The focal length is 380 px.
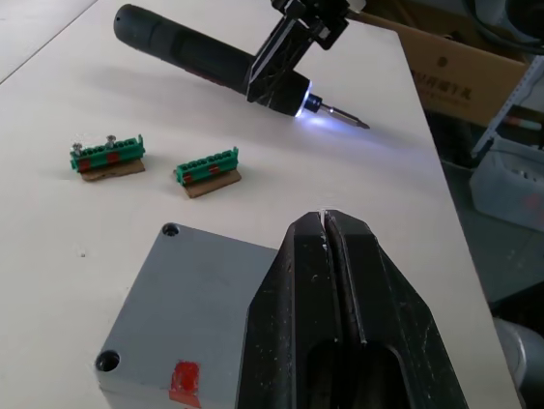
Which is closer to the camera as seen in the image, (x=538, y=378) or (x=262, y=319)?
(x=262, y=319)

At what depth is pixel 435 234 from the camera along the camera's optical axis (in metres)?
0.296

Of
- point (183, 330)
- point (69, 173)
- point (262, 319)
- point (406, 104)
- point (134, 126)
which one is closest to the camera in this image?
point (262, 319)

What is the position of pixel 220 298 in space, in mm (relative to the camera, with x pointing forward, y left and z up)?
(167, 22, -41)

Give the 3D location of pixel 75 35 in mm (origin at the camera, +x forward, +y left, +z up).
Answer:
(389, 201, 173)

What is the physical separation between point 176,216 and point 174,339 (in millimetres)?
123

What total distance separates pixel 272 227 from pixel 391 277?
0.671ft

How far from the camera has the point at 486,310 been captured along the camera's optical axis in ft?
0.846

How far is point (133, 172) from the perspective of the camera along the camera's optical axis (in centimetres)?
28.0

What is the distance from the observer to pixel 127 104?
0.328 m

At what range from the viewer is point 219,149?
12.29 inches

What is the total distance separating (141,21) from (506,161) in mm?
1376

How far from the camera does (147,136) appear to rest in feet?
1.008

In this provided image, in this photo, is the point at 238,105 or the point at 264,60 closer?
the point at 264,60

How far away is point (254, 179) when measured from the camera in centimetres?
29.9

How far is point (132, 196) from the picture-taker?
266 mm

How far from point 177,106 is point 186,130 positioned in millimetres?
32

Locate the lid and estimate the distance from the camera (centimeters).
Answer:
[186,301], 16.3 centimeters
